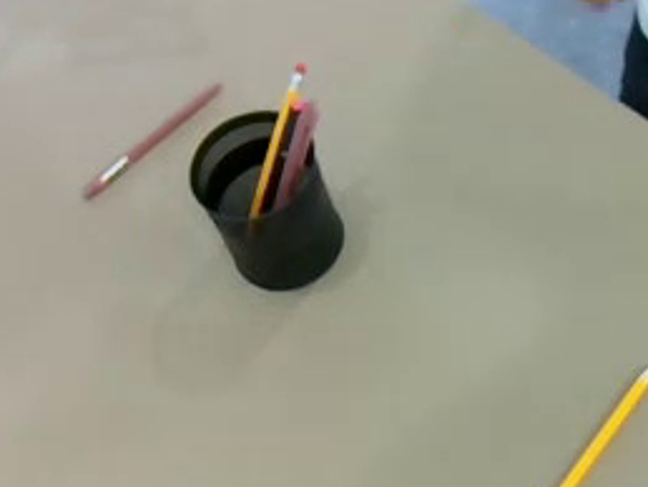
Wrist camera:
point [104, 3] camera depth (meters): 0.83
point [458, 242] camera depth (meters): 0.63
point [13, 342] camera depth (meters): 0.67
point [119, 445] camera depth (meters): 0.61
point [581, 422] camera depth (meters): 0.55
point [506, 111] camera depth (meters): 0.68
